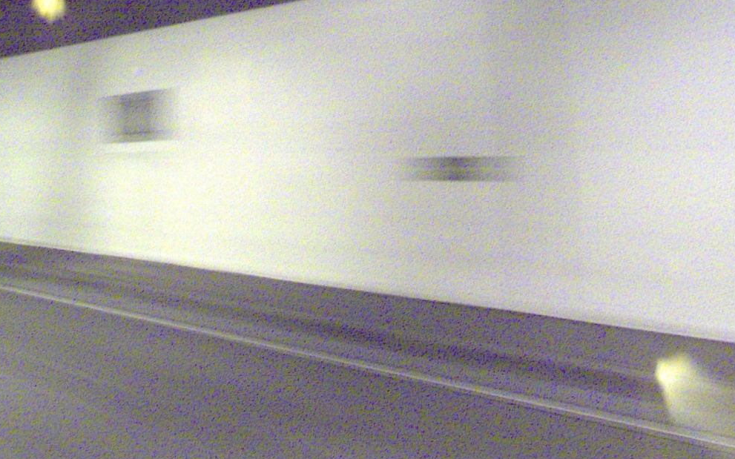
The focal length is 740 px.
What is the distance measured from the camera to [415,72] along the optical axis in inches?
249

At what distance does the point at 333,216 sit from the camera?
701 centimetres

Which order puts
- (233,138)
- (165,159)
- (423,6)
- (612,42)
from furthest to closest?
1. (165,159)
2. (233,138)
3. (423,6)
4. (612,42)

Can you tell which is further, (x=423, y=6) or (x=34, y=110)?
(x=34, y=110)

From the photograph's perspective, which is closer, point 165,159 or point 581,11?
point 581,11

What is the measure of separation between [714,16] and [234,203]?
15.3 feet

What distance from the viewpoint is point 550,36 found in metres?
5.66

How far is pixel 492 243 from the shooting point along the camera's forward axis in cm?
612

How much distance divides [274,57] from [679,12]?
3.66 meters

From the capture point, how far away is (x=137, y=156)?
28.2 ft

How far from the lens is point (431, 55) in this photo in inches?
246

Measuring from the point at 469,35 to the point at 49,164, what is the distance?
640 cm

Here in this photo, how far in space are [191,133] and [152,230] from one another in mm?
1325

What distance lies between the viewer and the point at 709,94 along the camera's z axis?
5155 mm

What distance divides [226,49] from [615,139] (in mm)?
4029

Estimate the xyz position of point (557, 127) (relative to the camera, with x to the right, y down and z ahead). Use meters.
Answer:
(1.41, -0.75, 5.73)

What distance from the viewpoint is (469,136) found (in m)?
6.13

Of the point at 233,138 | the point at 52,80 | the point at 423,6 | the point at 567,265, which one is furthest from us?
the point at 52,80

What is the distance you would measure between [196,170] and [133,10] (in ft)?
7.01

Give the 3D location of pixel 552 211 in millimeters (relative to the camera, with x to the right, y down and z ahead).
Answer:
(1373, -145, 5809)

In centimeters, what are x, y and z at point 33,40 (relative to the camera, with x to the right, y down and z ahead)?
(-465, -254, 968)

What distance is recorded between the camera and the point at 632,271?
5544mm

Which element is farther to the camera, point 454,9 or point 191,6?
point 191,6
